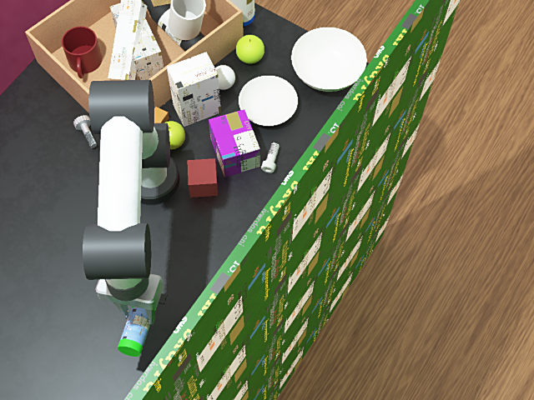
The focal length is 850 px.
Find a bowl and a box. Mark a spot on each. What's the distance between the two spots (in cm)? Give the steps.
Bowl: pixel (329, 59), depth ≈ 205.8 cm
Box: pixel (234, 143), depth ≈ 186.1 cm
Difference in the image plane ≈ 30.9 cm
Depth difference = 205.8 - 186.1 = 19.7 cm
Straight-line distance = √(difference in the image plane² + depth difference²) = √(30.9² + 19.7²) = 36.6 cm
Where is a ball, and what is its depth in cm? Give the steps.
Location: (225, 77)
Edges: (224, 65), (228, 87)
Apparent span = √((228 - 224)² + (87 - 65)²) = 22 px
Physical span ≈ 5.2 cm
Distance = focal length · physical span / apparent span = 850 · 5.2 / 22 = 200.9 cm
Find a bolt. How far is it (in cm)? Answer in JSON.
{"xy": [84, 126], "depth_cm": 194.7}
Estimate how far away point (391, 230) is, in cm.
281.2
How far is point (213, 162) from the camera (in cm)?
186.9
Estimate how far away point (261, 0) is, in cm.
322.1
